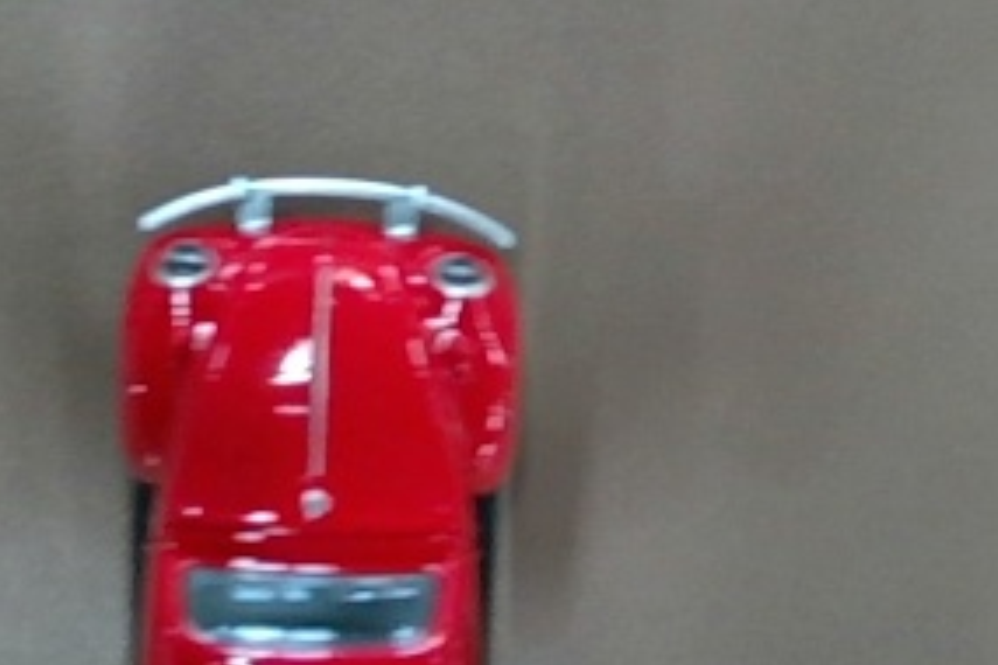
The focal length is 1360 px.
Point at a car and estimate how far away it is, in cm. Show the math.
Position in the image: (320, 362)
Opposite edges: (137, 617), (484, 624)
Size in pixels = √((484 - 137)² + (624 - 617)²) = 347 px
Real size ≈ 3.7 cm
Distance from the camera = focal length · real size / size in pixels = 1360 · 3.7 / 347 = 14.5 cm
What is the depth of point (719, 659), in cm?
17.8
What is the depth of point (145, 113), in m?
0.164
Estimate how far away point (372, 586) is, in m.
0.141
